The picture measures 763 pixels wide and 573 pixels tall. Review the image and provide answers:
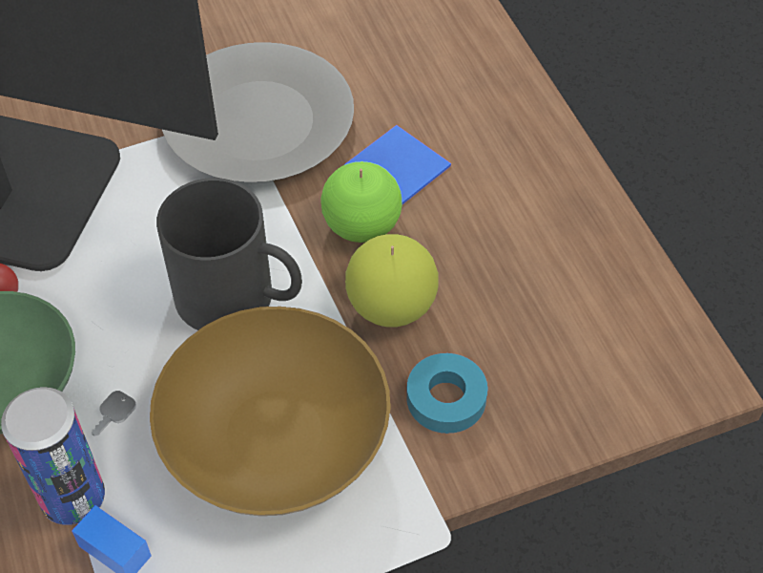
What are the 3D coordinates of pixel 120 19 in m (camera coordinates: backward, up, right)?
(-0.957, 0.209, -0.205)

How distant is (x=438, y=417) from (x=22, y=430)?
13.35 inches

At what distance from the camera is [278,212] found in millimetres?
1182

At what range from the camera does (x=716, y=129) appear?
7.350 ft

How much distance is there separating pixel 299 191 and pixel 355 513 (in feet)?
1.150

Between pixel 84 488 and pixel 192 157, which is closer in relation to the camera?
pixel 84 488

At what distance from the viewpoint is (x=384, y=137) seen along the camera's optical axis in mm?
1237

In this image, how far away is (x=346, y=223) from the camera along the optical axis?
111.7 cm

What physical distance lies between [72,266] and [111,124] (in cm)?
18.4

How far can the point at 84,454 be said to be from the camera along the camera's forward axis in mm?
932

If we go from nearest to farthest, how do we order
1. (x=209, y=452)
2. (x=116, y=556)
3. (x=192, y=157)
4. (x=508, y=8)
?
1. (x=116, y=556)
2. (x=209, y=452)
3. (x=192, y=157)
4. (x=508, y=8)

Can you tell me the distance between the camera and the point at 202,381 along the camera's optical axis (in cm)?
104.7

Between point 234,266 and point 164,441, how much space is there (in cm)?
15.6

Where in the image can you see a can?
(53,454)

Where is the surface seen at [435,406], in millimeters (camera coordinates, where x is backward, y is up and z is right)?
(-1033, -101, 46)

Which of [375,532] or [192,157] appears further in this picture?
[192,157]

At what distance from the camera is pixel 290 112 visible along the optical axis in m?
1.256

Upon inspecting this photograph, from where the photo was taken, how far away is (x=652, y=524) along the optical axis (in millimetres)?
1775
